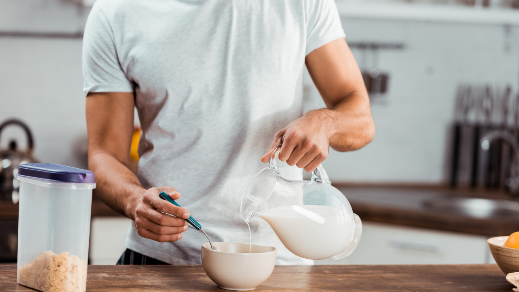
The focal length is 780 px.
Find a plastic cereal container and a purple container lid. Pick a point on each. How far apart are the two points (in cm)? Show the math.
Plastic cereal container: pixel (54, 226), depth ≈ 134.8 cm
Purple container lid: pixel (55, 173), depth ≈ 132.9 cm
Offset in the image plane ≈ 9.4 cm
Depth offset = 134.8 - 132.9 = 1.9 cm
Distance = sqrt(offset in the image plane^2 + depth offset^2) = sqrt(9.4^2 + 1.9^2) = 9.6 cm
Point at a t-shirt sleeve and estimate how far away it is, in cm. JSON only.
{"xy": [102, 57], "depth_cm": 181.1}
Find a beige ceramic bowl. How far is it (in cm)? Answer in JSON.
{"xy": [238, 264], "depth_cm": 138.4}
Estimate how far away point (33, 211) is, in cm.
136.6
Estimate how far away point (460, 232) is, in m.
2.50
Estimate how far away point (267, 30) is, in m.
1.77
